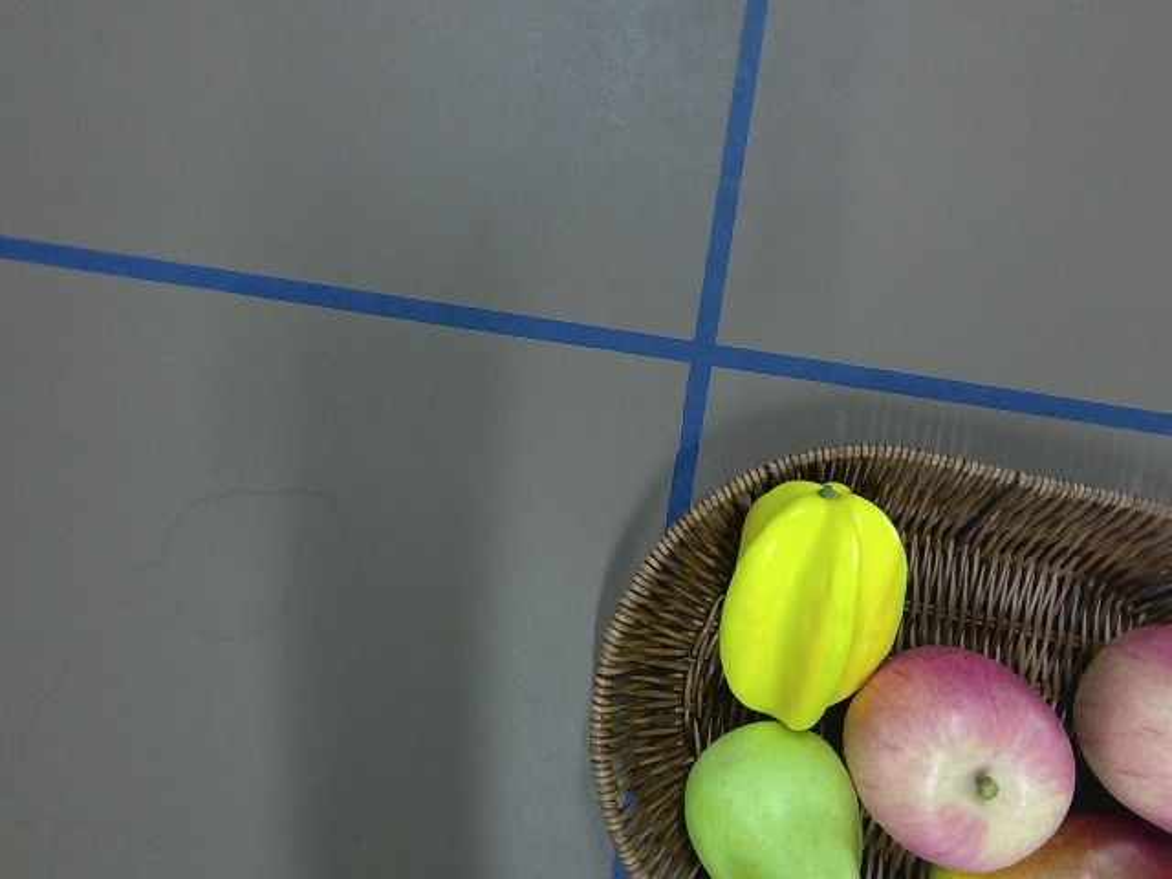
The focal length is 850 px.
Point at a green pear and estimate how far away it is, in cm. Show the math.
Pixel: (770, 813)
Edges: (685, 800), (856, 800)
Size in the image = 856 - 685 = 171 px
Physical size ≈ 6.9 cm
Depth = focal length × physical size / size in the image = 850 × 6.9 / 171 = 34.3 cm
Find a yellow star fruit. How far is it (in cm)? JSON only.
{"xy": [813, 594], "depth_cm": 31.6}
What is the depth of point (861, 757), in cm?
33.3
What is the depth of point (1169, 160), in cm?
39.2
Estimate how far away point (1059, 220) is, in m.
0.39
